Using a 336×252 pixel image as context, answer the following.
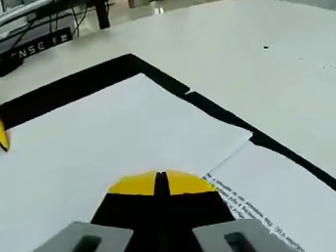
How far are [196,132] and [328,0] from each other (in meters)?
1.024

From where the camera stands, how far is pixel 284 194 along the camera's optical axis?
105 mm

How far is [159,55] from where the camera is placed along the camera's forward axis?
328 millimetres

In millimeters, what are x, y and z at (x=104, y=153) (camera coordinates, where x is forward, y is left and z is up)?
(166, 52, -25)

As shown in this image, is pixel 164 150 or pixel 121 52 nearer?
pixel 164 150

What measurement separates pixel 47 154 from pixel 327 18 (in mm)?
737

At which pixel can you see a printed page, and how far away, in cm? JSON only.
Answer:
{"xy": [307, 213], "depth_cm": 9.1}

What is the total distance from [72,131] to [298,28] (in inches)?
19.26

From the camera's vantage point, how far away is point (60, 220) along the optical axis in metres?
0.113

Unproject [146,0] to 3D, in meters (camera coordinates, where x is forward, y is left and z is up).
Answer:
(4.911, 0.609, 3.465)

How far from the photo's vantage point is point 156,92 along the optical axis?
233mm

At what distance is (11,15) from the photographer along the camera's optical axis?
335 millimetres

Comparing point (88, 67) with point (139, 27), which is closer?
point (88, 67)

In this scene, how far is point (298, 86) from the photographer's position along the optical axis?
19.8 cm

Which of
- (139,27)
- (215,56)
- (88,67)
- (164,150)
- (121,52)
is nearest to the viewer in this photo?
(164,150)

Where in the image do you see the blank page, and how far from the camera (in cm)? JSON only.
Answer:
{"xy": [92, 145], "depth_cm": 17.6}

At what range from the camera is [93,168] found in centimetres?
15.4

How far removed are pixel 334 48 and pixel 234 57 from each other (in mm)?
205

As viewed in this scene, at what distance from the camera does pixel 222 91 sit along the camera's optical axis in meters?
0.216
